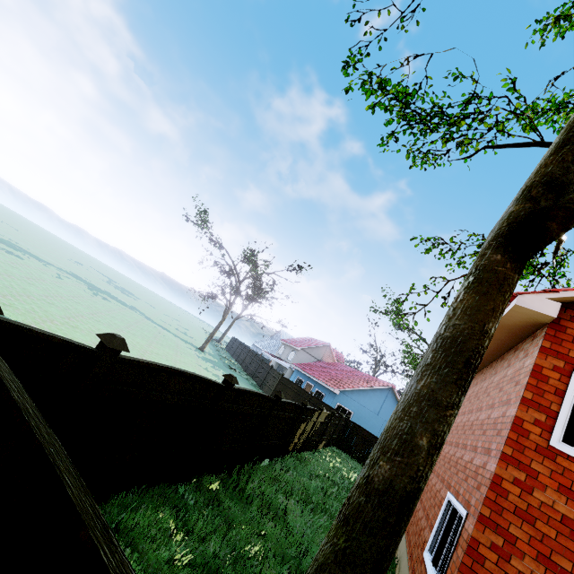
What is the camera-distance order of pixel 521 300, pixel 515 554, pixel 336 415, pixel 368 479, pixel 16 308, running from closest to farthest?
pixel 368 479 < pixel 515 554 < pixel 521 300 < pixel 16 308 < pixel 336 415

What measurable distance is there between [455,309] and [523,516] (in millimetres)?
3582

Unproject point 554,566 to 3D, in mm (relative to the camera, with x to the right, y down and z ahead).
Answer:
(3760, 3924, 4031)

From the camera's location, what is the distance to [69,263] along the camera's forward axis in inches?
1419

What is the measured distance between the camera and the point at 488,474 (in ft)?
15.8

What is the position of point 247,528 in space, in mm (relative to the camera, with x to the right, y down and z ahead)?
(-825, 4994, 5930)

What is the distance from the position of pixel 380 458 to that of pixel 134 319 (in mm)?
24132

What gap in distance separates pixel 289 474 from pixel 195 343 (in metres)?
26.7

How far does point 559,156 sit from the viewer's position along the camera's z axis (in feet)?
11.8

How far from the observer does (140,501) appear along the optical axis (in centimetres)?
489

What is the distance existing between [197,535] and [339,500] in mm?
7033

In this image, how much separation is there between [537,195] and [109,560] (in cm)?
505

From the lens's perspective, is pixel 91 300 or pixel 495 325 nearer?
pixel 495 325

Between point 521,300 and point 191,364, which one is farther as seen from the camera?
point 191,364

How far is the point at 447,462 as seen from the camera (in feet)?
26.9

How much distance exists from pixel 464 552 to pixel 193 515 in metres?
4.43

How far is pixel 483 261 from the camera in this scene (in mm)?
3621

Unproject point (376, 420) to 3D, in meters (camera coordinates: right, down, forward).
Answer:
(8.42, 12.57, 27.09)

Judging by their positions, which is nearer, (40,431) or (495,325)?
(40,431)

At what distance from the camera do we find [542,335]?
17.4 feet

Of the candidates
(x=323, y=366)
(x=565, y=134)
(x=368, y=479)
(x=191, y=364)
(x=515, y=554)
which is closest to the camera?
(x=368, y=479)

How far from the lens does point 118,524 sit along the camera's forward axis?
433 cm

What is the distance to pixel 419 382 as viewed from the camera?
11.2 ft
